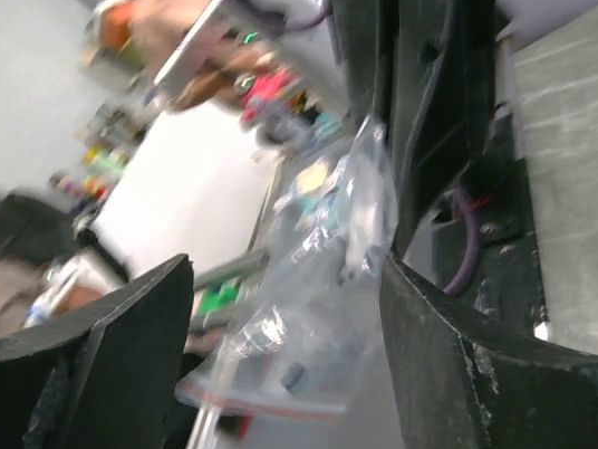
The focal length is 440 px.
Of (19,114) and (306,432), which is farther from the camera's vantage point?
(19,114)

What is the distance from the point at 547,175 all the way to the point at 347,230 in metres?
0.432

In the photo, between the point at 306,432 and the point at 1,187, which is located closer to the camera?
the point at 306,432

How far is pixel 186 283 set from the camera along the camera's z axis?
13.8 cm

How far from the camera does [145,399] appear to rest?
104mm

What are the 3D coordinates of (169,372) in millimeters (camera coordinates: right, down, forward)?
(-36, 40, 121)

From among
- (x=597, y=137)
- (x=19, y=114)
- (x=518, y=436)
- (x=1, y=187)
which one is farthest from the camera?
(x=19, y=114)

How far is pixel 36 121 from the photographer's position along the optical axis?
2414mm

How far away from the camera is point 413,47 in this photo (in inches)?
6.49

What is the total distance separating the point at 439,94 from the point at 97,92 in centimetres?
294.7

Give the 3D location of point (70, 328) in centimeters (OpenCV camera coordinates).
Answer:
(-4.3, 2.0, 8.4)

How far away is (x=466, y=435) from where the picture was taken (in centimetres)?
6.9

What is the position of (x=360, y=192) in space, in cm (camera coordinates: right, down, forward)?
(2.3, -1.2, 16.3)

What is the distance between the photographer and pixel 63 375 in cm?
6.9

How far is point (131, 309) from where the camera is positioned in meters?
0.096

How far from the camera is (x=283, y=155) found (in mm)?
1114

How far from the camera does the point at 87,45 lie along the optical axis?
2728mm

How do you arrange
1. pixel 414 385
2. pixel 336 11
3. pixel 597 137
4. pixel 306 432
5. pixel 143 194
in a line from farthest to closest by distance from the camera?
pixel 143 194 > pixel 306 432 > pixel 597 137 > pixel 336 11 > pixel 414 385

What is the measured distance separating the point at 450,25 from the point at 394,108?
36mm

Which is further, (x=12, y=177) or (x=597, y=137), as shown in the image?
(x=12, y=177)

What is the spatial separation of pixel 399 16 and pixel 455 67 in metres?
0.031

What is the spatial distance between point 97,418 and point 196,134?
1.669 m

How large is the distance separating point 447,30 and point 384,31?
0.024 meters
